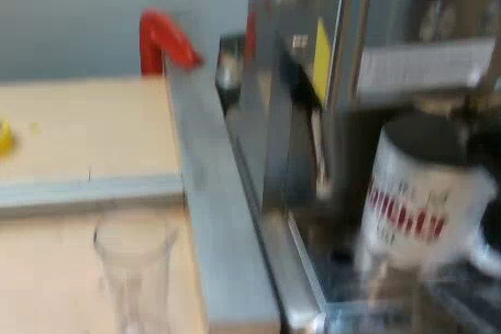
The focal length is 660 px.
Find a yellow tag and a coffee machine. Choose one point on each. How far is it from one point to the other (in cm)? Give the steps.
Yellow tag: at (322, 62), depth ≈ 36.6 cm
Coffee machine: at (378, 18), depth ≈ 32.9 cm
Gap in the image plane ≈ 2.3 cm
Depth gap = 36.6 - 32.9 = 3.7 cm
Straight-line distance = √(gap in the image plane² + depth gap²) = √(2.3² + 3.7²) = 4.4 cm
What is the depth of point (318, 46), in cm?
37.3
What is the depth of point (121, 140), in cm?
74.3
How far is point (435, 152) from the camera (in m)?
0.447
